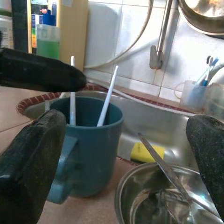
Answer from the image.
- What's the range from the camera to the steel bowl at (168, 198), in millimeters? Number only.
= 207
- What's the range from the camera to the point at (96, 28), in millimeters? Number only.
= 692
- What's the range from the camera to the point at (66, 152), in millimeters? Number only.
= 148
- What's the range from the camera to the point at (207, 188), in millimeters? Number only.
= 81
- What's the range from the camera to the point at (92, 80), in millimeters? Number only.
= 696
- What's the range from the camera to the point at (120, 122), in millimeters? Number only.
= 184
